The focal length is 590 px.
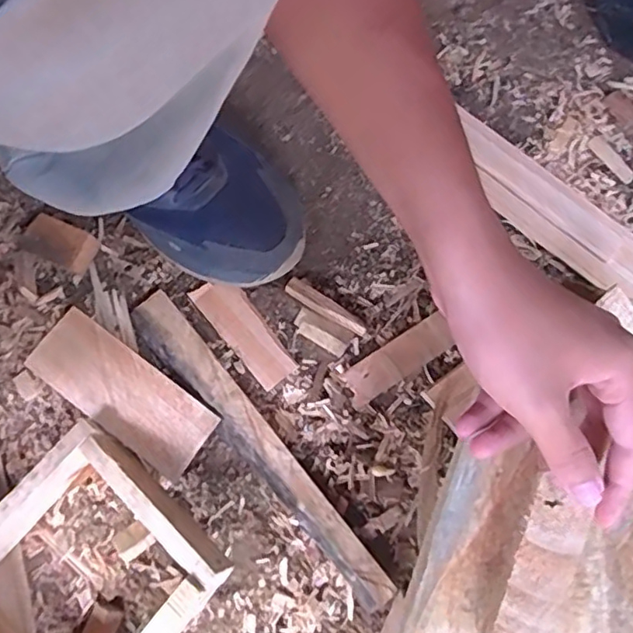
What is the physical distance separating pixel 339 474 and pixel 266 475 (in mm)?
55

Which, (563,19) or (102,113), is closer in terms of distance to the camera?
(102,113)

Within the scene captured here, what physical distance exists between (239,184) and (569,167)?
0.28 metres

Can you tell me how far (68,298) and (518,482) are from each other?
14.26 inches

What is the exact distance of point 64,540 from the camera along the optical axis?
1.435 ft

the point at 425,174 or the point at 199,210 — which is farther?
the point at 199,210

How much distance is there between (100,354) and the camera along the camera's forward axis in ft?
1.51

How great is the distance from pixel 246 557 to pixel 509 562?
199mm

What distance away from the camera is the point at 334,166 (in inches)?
20.21

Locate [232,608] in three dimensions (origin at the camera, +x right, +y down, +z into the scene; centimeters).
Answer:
(-6.0, 20.9, 42.5)

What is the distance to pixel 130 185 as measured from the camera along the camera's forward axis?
12.88 inches

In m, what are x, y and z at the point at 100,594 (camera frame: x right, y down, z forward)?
(-0.155, 0.200, 0.429)

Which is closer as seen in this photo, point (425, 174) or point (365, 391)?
point (425, 174)

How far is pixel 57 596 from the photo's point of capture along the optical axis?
0.43 metres

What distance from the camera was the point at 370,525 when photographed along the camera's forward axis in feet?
1.42

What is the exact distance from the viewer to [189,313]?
18.67 inches

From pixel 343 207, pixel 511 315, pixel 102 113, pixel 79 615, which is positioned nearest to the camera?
pixel 102 113

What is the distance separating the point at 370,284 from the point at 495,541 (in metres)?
0.22

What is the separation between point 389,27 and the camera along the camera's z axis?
276 mm

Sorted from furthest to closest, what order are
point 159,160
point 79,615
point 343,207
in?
point 343,207, point 79,615, point 159,160

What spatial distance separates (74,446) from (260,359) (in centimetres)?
14.7

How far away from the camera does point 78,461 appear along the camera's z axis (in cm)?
43.2

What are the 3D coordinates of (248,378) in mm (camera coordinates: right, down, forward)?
(-53, 49, 464)
